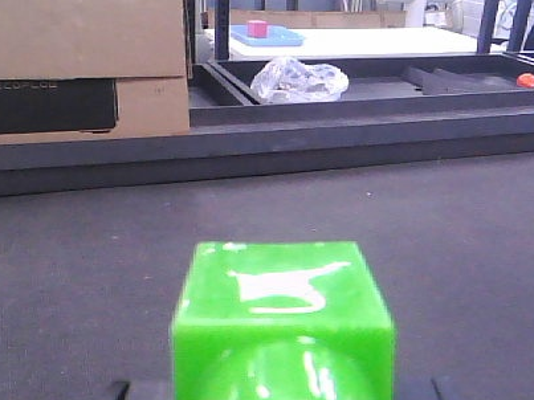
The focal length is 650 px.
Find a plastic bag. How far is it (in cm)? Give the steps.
Position in the image: (288, 80)
Opposite edges: (253, 80), (347, 80)
Size in pixels = 347 - 253 = 94 px
Actual size ~ 25.6 cm
Depth = focal length * actual size / size in pixels = 650 * 25.6 / 94 = 177.0 cm
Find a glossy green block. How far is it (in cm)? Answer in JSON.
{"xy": [285, 337], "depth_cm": 9.6}
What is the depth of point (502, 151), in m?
1.18
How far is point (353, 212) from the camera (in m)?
0.93
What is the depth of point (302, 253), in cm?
12.0
